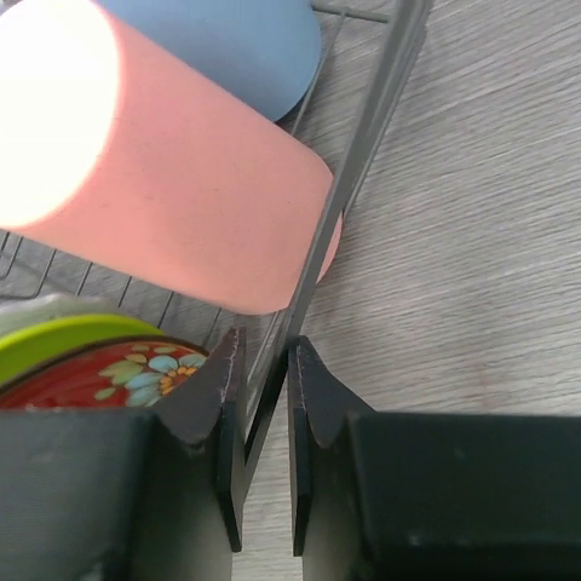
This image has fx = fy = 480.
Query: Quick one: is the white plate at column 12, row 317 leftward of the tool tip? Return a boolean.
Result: True
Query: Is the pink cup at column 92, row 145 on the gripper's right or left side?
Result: left
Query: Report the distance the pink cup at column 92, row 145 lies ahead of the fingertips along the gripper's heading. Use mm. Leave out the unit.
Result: 8
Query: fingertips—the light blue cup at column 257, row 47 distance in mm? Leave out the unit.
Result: 133
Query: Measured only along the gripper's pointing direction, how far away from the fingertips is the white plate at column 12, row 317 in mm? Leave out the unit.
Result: 13
